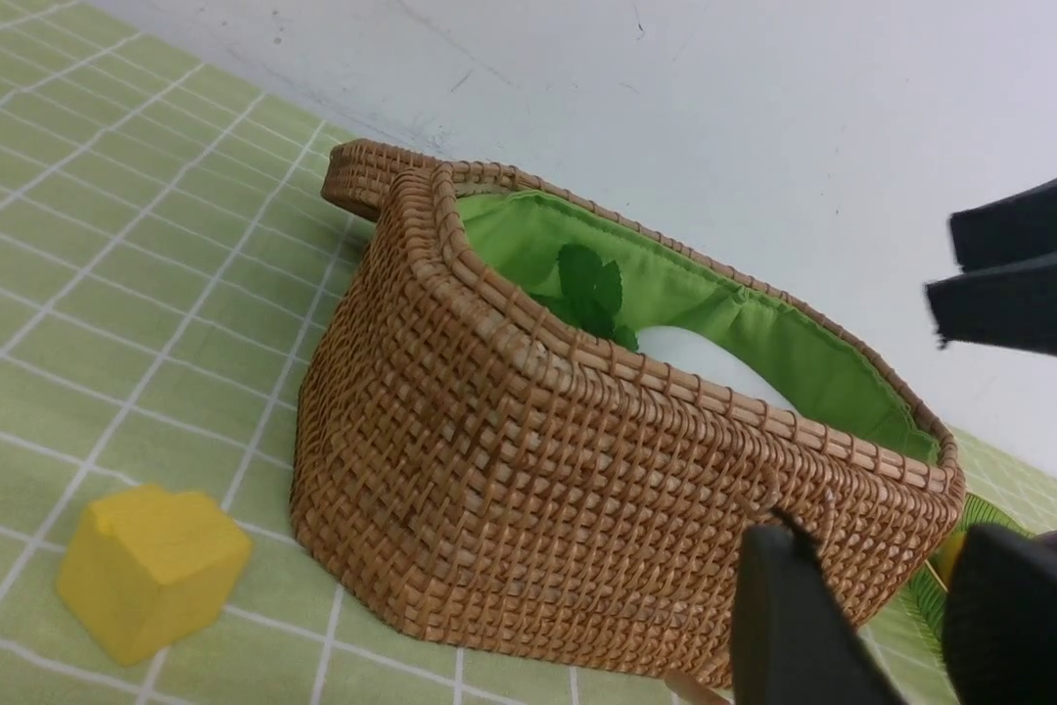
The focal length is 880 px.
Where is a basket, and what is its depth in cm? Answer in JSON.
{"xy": [539, 471], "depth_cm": 28.3}
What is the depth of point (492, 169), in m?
0.382
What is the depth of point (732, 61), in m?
0.681
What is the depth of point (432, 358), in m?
0.284
